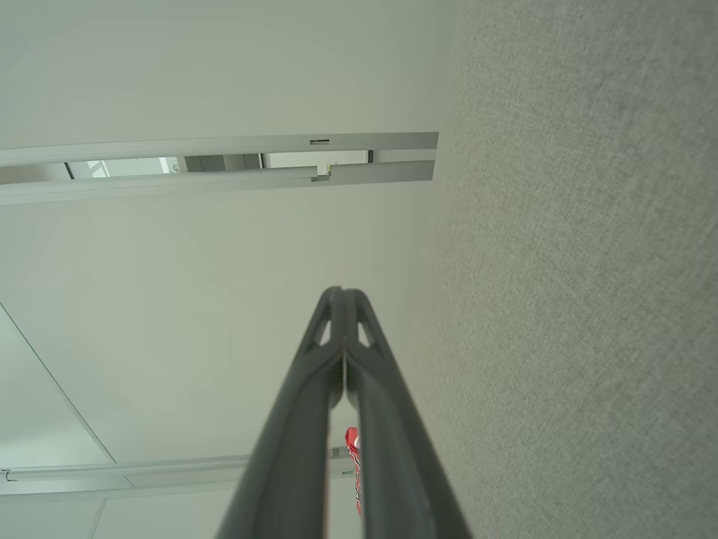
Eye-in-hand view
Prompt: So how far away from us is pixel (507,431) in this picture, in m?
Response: approximately 0.260 metres

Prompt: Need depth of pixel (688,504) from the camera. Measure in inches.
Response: approximately 5.5 inches

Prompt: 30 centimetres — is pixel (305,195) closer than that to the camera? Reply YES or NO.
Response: NO

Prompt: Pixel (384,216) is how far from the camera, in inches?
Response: approximately 31.0 inches

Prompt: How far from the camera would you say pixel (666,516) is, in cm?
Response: approximately 14.8 centimetres

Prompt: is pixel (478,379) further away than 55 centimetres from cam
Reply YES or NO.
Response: NO

